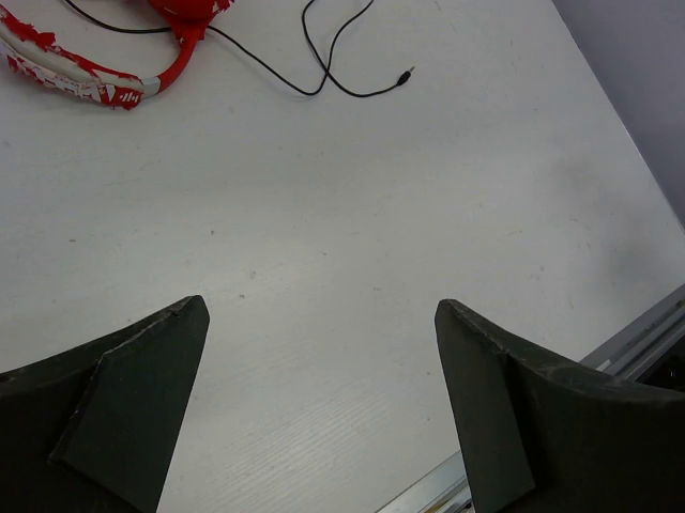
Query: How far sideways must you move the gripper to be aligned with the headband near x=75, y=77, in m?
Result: My estimate is 0.176 m left.
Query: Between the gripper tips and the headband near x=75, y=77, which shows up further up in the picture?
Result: The headband near x=75, y=77 is further up in the picture.
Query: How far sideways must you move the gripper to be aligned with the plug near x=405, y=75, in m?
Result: My estimate is 0.082 m right.
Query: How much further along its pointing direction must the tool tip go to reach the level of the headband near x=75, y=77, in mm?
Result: 199 mm along the approach axis.
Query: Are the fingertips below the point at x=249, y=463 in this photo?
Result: No.
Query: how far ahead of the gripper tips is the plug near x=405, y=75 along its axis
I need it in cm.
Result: The plug near x=405, y=75: 37.8 cm.
